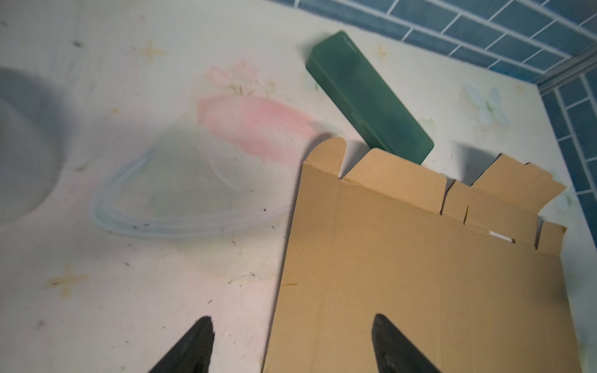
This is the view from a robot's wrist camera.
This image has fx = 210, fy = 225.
Input: Are the camera and the dark green flat block at (367, 96) more than 44 cm apart?
Output: No.
Input: Depth reading at the sheet at (420, 274)?
Output: Approximately 26.8 cm.
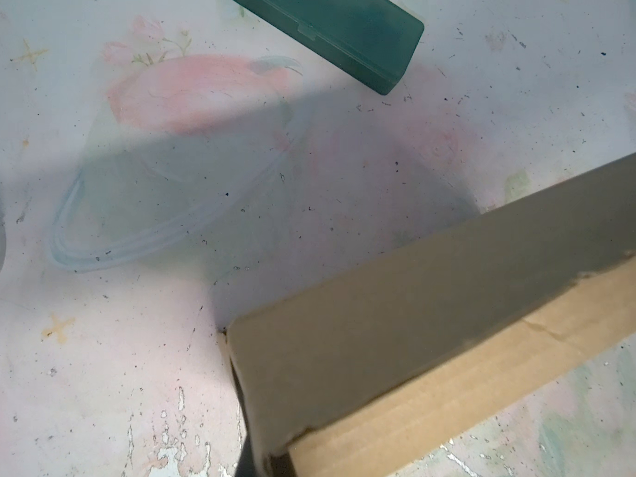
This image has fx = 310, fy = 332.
Input: Are the camera and the green case at (320, 23) more than 20 cm apart?
Output: Yes.
Input: Depth reading at the point at (407, 97)?
Output: Approximately 35.8 cm.
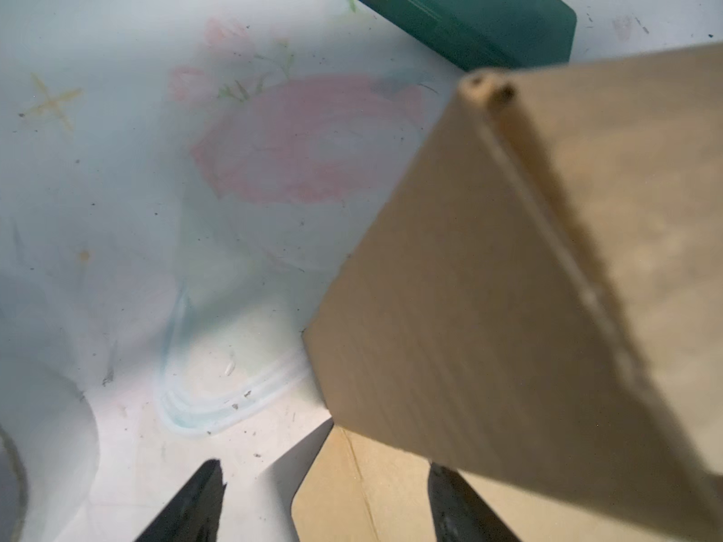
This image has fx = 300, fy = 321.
Input: Are the camera and the point at (533, 111) more than 2 cm apart?
Output: Yes.
Input: Depth reading at the point at (9, 348)?
Output: Approximately 12.3 cm.
